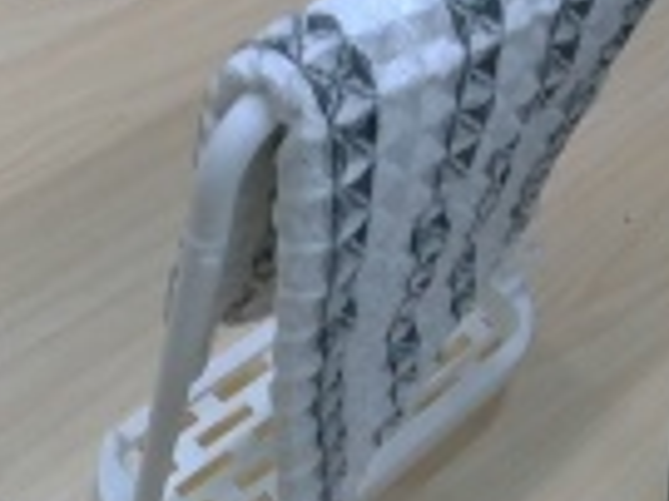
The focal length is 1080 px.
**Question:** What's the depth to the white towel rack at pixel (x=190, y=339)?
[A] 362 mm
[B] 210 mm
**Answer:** [B] 210 mm

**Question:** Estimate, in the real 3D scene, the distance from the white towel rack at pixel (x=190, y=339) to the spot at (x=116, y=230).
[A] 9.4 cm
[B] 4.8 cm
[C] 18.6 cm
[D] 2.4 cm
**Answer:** [C] 18.6 cm

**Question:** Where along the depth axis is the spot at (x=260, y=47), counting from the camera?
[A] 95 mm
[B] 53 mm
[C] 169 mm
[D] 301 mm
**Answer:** [C] 169 mm

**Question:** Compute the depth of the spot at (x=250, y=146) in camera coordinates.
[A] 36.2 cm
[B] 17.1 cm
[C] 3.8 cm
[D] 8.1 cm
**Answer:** [B] 17.1 cm

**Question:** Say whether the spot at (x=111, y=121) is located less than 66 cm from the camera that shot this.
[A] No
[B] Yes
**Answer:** [B] Yes

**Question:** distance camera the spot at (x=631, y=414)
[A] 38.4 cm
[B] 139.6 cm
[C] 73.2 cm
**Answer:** [A] 38.4 cm

